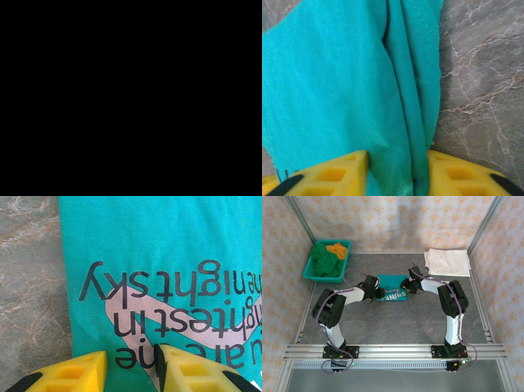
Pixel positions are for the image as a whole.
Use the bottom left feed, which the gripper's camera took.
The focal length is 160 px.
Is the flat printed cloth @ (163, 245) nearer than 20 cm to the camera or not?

Yes

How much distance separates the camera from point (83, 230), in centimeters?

9.5 cm

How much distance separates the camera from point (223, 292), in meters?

0.110 m

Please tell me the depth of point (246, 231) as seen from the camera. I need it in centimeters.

12.3 cm

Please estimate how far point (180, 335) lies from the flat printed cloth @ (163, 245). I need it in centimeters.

5.9 cm

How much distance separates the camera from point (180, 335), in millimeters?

103 mm

